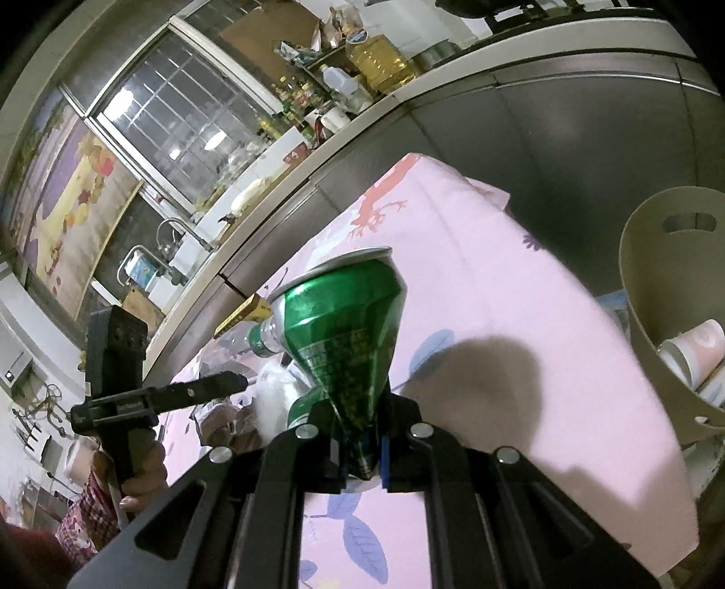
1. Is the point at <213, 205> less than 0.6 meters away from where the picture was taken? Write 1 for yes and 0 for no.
0
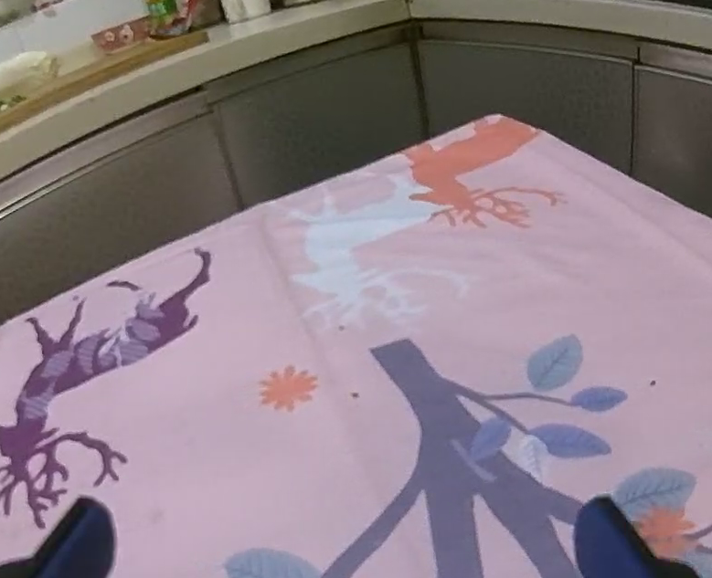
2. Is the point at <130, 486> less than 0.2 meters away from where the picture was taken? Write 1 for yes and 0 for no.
0
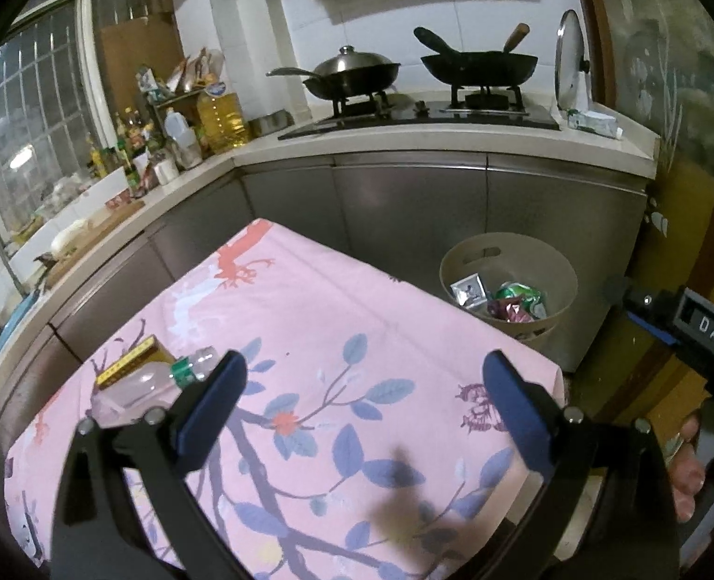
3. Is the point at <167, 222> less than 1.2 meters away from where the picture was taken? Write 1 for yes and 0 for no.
1
